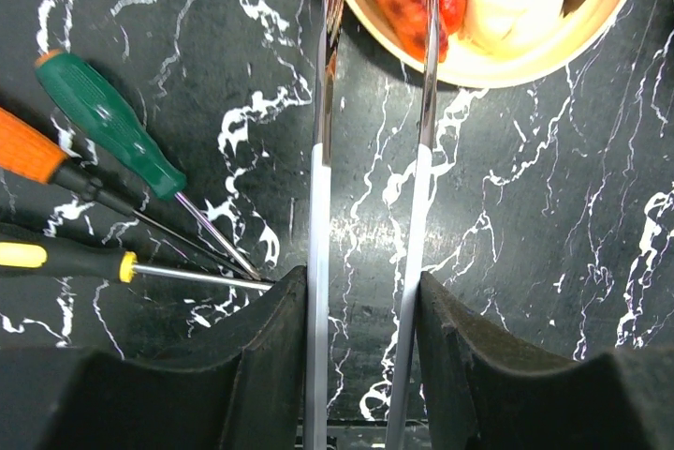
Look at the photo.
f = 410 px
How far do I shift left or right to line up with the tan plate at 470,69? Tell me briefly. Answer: My estimate is 6.4 cm right.
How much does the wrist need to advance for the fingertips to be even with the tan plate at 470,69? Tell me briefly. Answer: The tan plate at 470,69: 14.8 cm.
